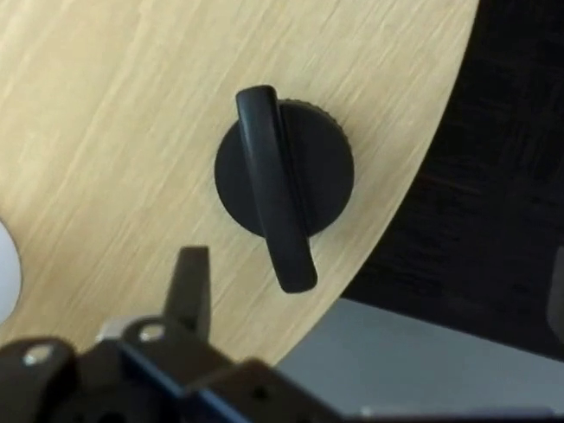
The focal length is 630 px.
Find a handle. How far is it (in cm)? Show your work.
Location: (264, 133)
Endpoints: (252, 87), (298, 291)
Size in the image = √((298 − 252)² + (291 − 87)²) = 209 px
True size ≈ 9.1 cm
Depth = focal length × true size / size in the image = 630 × 9.1 / 209 = 27.4 cm
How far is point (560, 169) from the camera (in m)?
1.061
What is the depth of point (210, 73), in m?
0.316
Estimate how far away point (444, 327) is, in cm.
106.4
